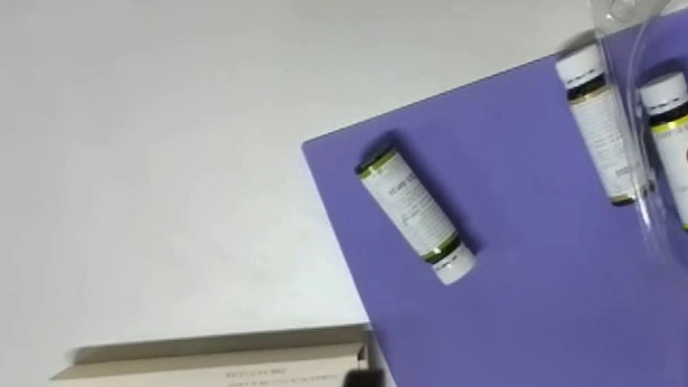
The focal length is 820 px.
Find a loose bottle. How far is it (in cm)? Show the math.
Location: (416, 214)
Edge pixels: (373, 157), (462, 277)
Size in the image = sqrt((462 - 373)^2 + (277 - 157)^2) = 149 px
Actual size ≈ 7.8 cm
Depth = focal length * actual size / size in the image = 820 * 7.8 / 149 = 42.9 cm
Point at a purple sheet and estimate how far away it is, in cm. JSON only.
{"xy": [534, 354], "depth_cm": 47.6}
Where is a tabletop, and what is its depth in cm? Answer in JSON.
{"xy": [13, 164], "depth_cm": 45.3}
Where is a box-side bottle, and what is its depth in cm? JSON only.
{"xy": [603, 130], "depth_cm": 40.8}
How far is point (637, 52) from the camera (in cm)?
41.1
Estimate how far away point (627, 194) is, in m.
0.423
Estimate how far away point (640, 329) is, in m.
0.465
